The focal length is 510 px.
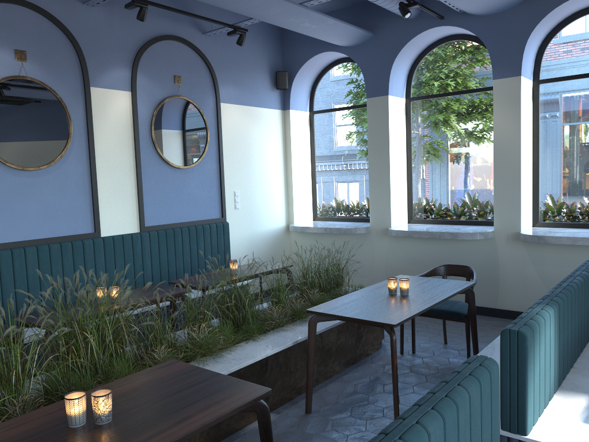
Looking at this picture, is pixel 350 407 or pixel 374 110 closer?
pixel 350 407

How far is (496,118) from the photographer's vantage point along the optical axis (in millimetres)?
5672

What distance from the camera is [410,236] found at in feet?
20.1

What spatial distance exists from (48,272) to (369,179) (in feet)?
13.0

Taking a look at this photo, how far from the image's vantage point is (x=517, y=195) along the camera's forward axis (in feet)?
18.4

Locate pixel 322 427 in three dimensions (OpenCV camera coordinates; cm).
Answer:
(19, 139, 345)

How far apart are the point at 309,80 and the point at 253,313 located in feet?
15.1

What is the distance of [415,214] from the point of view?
6920 mm

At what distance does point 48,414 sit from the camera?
210 cm

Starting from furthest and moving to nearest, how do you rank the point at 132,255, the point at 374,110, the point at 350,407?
1. the point at 374,110
2. the point at 132,255
3. the point at 350,407

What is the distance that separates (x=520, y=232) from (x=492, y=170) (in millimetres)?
1039

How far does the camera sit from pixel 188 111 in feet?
20.1

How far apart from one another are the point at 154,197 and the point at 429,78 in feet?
12.4

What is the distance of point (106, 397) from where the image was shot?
199 centimetres

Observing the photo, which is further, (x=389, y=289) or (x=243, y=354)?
(x=389, y=289)

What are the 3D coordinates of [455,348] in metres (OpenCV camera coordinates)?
(1.54, 1.22, 4.88)

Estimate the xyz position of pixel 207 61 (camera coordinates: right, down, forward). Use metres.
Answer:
(-1.08, -1.98, 6.33)

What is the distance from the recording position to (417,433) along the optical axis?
1.46m

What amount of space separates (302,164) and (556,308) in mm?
5308

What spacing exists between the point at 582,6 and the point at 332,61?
3243 mm

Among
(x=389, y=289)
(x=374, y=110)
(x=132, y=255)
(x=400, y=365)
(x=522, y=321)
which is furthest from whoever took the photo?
(x=374, y=110)

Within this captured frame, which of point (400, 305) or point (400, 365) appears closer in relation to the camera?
point (400, 305)

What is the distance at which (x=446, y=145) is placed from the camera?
6.57 metres
